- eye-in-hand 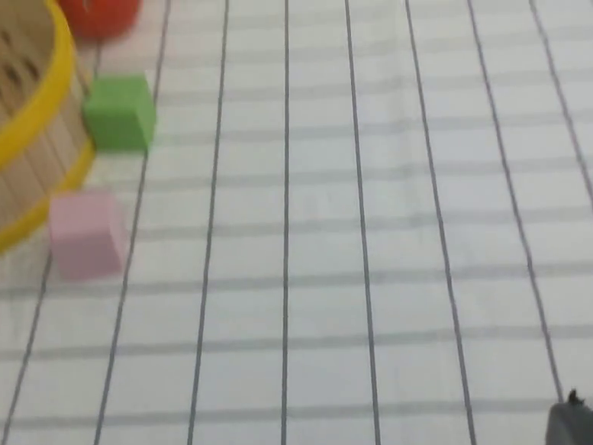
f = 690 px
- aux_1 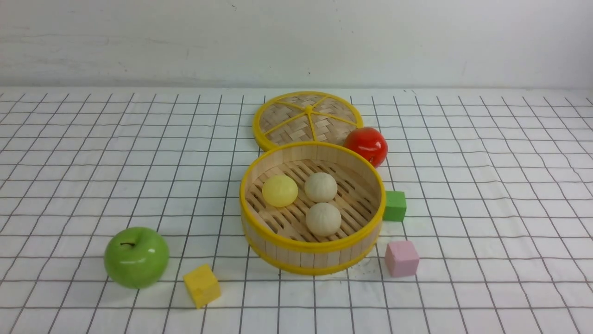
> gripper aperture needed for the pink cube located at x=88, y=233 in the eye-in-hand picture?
4.4 cm.
